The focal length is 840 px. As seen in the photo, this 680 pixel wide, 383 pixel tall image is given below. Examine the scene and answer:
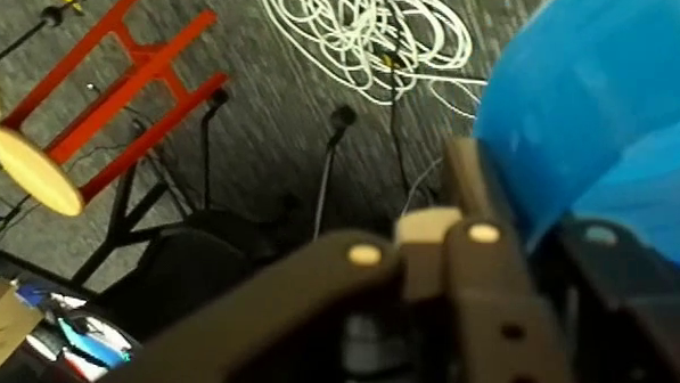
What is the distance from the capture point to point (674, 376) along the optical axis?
92 mm

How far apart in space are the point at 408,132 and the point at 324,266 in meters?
2.453

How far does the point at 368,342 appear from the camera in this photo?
121mm

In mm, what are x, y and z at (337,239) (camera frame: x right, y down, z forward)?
(0, 7, 121)

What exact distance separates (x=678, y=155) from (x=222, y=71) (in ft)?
9.189

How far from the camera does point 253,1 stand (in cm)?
250.4

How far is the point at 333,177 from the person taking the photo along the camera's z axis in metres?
3.024

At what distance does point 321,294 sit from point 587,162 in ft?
0.151

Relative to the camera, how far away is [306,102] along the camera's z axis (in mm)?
2765

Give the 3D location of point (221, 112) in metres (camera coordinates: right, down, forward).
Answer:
(-0.448, -0.302, 3.153)

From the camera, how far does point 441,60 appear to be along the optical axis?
2209 millimetres

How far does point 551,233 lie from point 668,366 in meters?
0.042

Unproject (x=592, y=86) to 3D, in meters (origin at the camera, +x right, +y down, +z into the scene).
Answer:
(0.040, -0.017, 0.129)

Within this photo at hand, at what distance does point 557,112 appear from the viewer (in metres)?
0.135

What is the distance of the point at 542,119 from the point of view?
0.138 m

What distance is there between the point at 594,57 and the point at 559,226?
2.7cm

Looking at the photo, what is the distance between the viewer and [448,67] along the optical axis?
2.222 m

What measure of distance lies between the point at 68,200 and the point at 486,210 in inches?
100.12
